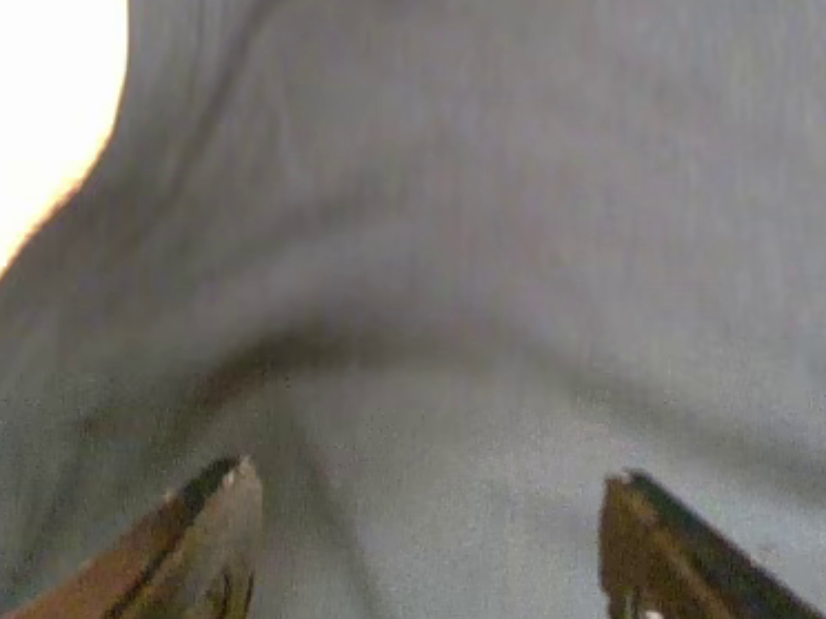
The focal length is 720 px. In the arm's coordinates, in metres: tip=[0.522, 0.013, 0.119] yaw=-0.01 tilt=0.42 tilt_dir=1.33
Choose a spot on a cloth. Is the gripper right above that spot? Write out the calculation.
Cloth: at (618, 171)
Spot straight below the gripper: (390, 334)
Offset right in the picture: about 0.070 m
Offset up in the picture: about 0.050 m
Picture right, in the arm's axes = (cos(yaw), sin(yaw)) = (cos(-0.01), sin(-0.01)) = (1.000, -0.010)
Picture up, in the arm's axes = (-sin(yaw), cos(yaw)) = (0.010, 1.000)
Move = offset right * picture right + offset up * picture up = 0.070 * (1.000, -0.010) + 0.050 * (0.010, 1.000) = (0.071, 0.049) m
Target = tip + move = (0.522, 0.013) + (0.071, 0.049) = (0.593, 0.062) m
Distance to move = sqrt(0.071^2 + 0.049^2) = 0.086 m
Lined up (within 0.02 m)? 0.086 >= 0.02, so no
